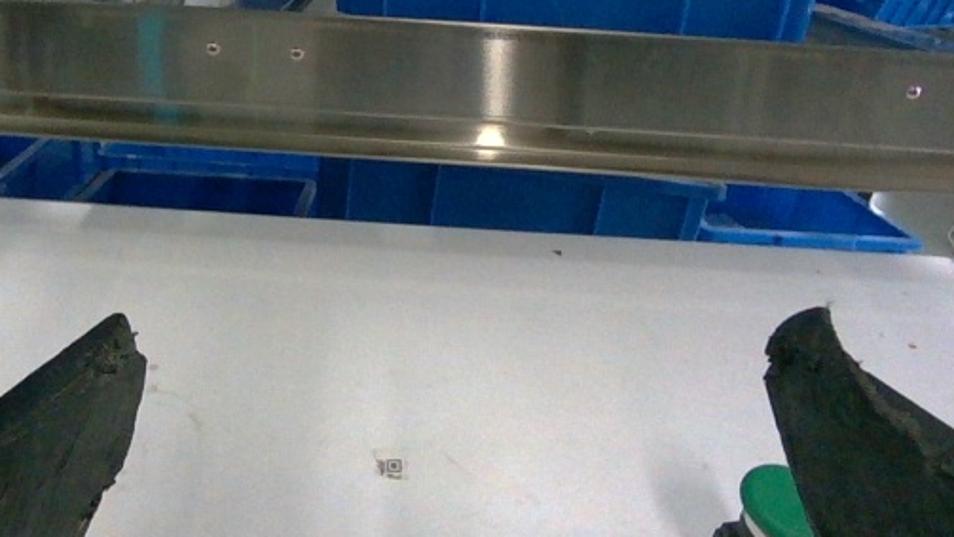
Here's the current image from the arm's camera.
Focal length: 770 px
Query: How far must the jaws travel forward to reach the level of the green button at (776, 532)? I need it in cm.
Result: 11.7 centimeters
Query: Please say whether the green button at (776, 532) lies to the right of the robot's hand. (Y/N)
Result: Y
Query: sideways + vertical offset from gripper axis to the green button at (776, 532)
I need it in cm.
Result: 14.3 centimeters to the right / 20.5 centimeters down
